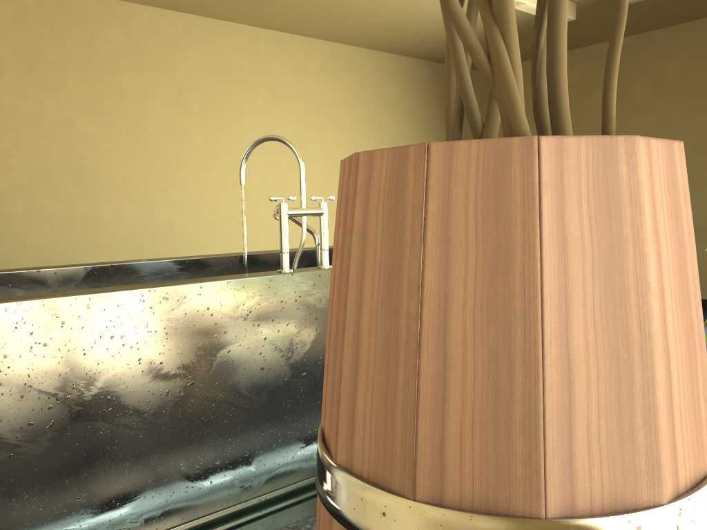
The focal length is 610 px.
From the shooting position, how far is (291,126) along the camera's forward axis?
5952mm

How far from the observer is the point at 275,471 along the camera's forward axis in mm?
1973

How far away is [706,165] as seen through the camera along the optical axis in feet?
19.1

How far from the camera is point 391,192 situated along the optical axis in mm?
286

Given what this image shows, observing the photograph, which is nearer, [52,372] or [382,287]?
[382,287]

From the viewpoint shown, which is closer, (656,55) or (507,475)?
(507,475)

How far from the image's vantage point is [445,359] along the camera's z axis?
0.26 metres

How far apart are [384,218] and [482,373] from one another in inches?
3.3

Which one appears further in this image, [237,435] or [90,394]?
[237,435]

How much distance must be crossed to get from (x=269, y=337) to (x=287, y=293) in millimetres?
152

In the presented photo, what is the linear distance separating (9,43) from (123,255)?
5.70 ft

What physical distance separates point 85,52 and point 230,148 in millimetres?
1388

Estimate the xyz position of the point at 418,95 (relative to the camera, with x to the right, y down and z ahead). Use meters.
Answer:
(0.74, -1.84, 7.04)

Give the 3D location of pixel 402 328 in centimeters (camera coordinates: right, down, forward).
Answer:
(2, 3, 28)

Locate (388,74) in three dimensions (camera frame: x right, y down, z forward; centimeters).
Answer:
(38, -200, 673)

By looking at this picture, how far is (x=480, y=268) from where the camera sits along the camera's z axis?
0.26 meters

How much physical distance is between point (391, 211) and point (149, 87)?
524 centimetres

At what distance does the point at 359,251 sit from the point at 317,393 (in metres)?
1.83

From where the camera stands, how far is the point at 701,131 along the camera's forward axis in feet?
19.1

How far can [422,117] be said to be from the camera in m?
7.09

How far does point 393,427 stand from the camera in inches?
11.0

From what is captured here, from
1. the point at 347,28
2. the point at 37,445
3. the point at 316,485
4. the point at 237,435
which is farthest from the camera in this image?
the point at 347,28

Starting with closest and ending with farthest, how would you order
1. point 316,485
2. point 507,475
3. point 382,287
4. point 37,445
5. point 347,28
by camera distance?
point 507,475
point 382,287
point 316,485
point 37,445
point 347,28
